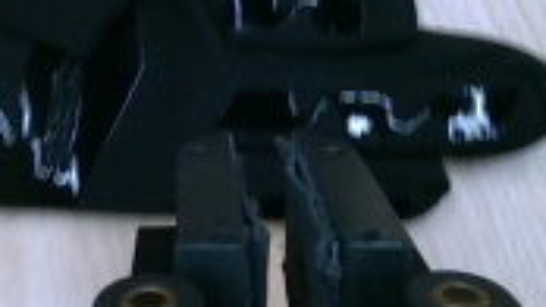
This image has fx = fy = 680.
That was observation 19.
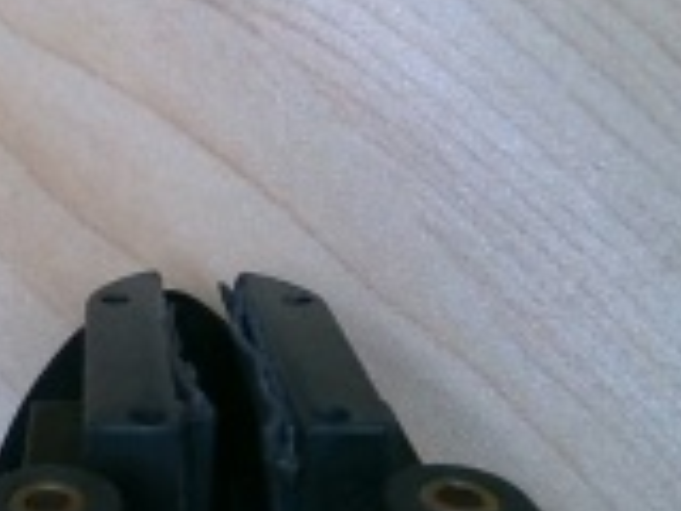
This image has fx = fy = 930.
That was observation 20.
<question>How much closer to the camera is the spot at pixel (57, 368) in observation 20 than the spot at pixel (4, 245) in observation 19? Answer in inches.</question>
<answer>2.4 inches</answer>
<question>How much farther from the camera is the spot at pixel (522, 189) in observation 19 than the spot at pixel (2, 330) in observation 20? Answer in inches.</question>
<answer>2.3 inches</answer>
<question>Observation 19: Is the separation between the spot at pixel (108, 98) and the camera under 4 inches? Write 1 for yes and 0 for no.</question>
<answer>0</answer>
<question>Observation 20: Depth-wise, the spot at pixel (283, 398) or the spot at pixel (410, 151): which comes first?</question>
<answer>the spot at pixel (283, 398)</answer>
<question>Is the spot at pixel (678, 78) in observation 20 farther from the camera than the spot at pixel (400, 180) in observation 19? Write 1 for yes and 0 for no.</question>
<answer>0</answer>
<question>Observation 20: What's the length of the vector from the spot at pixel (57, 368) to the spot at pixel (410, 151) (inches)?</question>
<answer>2.0 inches</answer>
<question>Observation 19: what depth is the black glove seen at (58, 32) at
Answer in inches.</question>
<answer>6.2 inches</answer>
